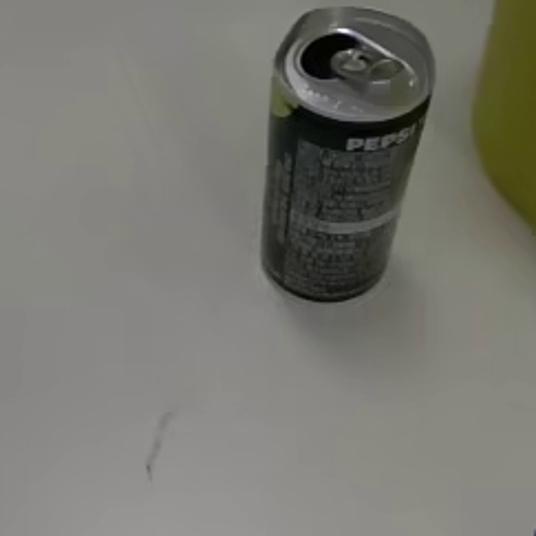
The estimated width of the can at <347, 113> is 46 mm.
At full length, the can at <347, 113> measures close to 109 mm.
